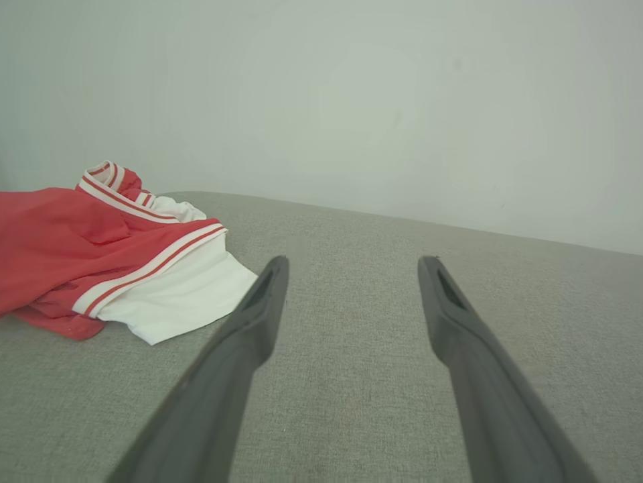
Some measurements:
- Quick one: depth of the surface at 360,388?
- 24 cm.
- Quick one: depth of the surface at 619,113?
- 54 cm.
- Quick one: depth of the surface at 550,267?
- 41 cm.
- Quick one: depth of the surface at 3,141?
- 66 cm.
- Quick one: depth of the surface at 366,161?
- 63 cm.
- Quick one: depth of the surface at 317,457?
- 20 cm.
